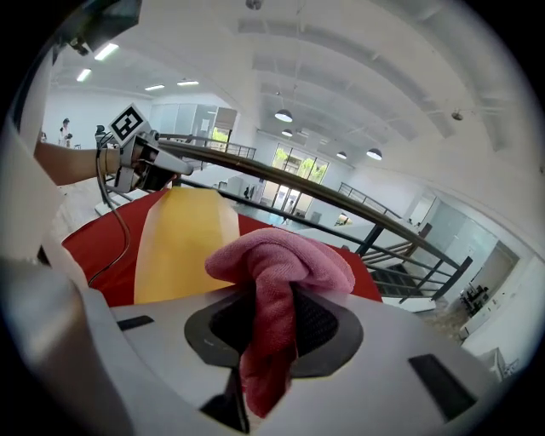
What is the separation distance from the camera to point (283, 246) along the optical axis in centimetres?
7.3

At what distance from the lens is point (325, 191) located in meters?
0.64
